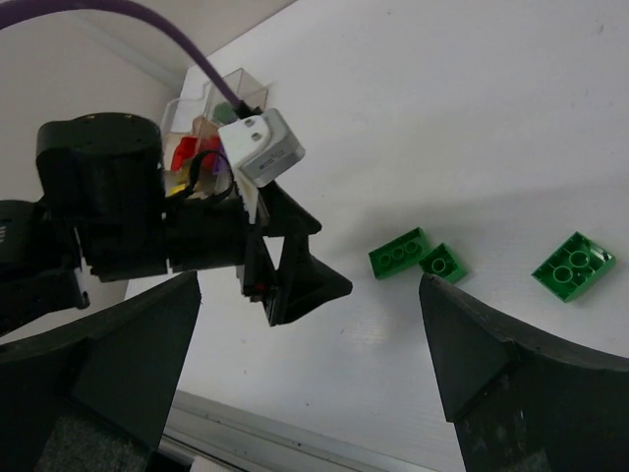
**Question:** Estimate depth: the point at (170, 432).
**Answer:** 56.6 centimeters, roughly.

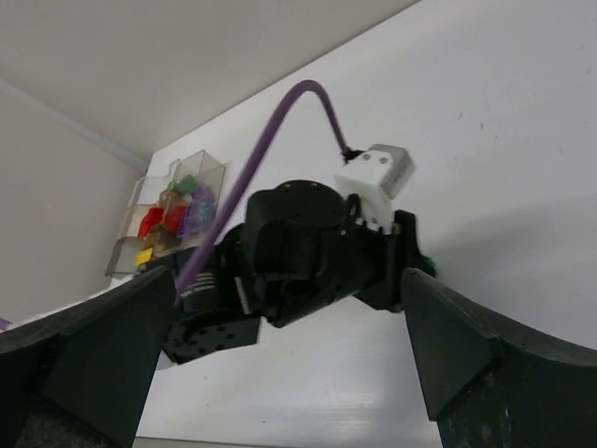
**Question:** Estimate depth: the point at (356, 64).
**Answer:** 71.8 centimeters, roughly.

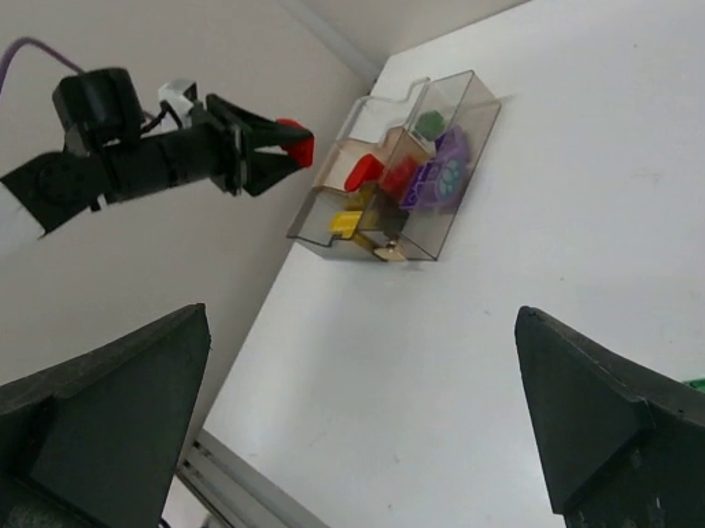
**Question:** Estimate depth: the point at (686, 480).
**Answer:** 6.5 centimeters, roughly.

